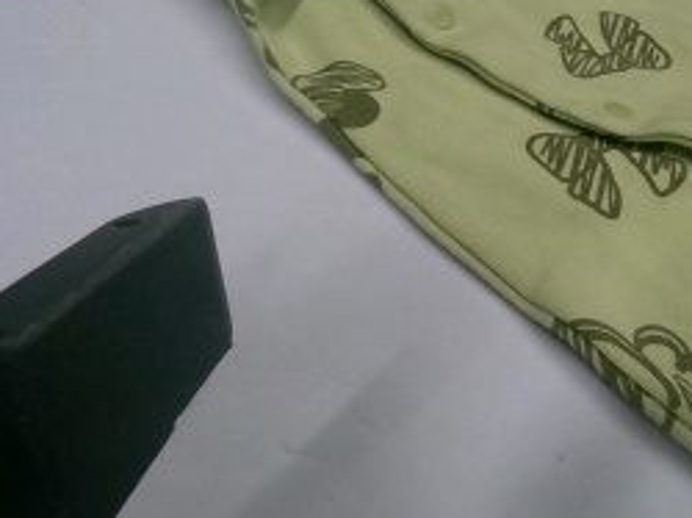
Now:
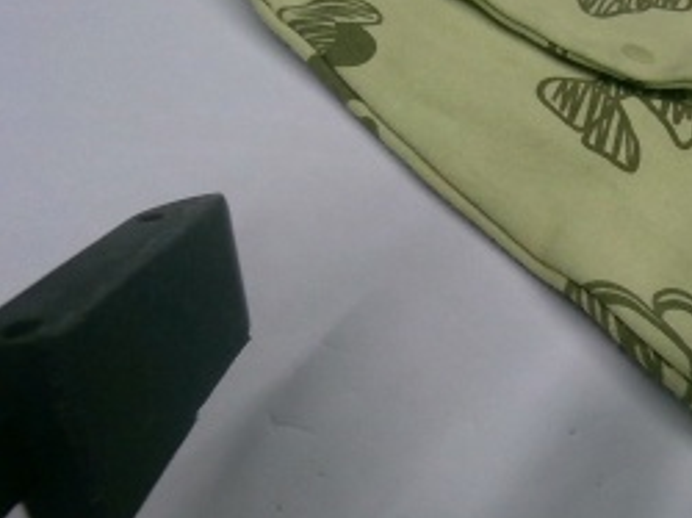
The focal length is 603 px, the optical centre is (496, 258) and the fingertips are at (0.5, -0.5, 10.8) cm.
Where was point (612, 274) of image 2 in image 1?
[596, 312]
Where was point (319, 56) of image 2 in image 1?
[328, 119]
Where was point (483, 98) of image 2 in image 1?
[476, 154]
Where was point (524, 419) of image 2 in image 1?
[515, 447]
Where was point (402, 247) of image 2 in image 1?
[403, 291]
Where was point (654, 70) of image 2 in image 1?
[633, 125]
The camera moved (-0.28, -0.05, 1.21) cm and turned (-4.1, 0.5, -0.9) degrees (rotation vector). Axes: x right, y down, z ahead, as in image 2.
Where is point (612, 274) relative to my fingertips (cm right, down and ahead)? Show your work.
Same point in image 1: (596, 312)
Lens distortion: small
With the camera's turn undone = (596, 312) rotated by (4.1, -0.5, 0.9) degrees = (590, 270)
Disparity in x = 590 − 612 = -22 px
Pixels from centre = 590 − 496 = 94 px
Depth = (focal length × move right − pixels from centre × move ahead) ÷ disparity = (603 × (-0.28) − 94 × 1.21) ÷ (-22) = (-168.84 − 113.74) ÷ (-22) = -282.58 ÷ (-22) = 12.8 cm
Right of the camera = (x − centre x) × depth ÷ focal length = (612 − 496) × 12.8 ÷ 603 = 2.5 cm
Down from the camera = (y − centre y) × depth ÷ focal length = (274 − 258) × 12.8 ÷ 603 = 0.3 cm
From the fingertips = (right, down, depth) − fingertips = (2.5, 0.3, 12.8) − (0.5, -0.5, 10.8) = (2.0, 0.8, 2.0) cm
Would closing now pinch that exact spot? no
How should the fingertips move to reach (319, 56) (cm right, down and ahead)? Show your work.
Same point in image 1: (328, 119)
Lens distortion: small
With the camera's turn undone = (328, 119) rotated by (4.1, -0.5, 0.9) degrees = (322, 70)
Disparity in y = 70 − 56 = 14 px
Pixels from centre = 70 − 258 = -188 px
Depth = (focal length × move down − pixels from centre × move ahead) ÷ disparity = (603 × (-0.05) − (-188) × 1.21) ÷ 14 = (-30.15 − (-227.48)) ÷ 14 = 197.33 ÷ 14 = 14.1 cm
Right of the camera = (x − centre x) × depth ÷ focal length = (319 − 496) × 14.1 ÷ 603 = -4.1 cm
Down from the camera = (y − centre y) × depth ÷ focal length = (56 − 258) × 14.1 ÷ 603 = -4.7 cm
From the fingertips = (right, down, depth) − fingertips = (-4.1, -4.7, 14.1) − (0.5, -0.5, 10.8) = (-4.6, -4.2, 3.3) cm
Would closing now pinch that exact spot? no
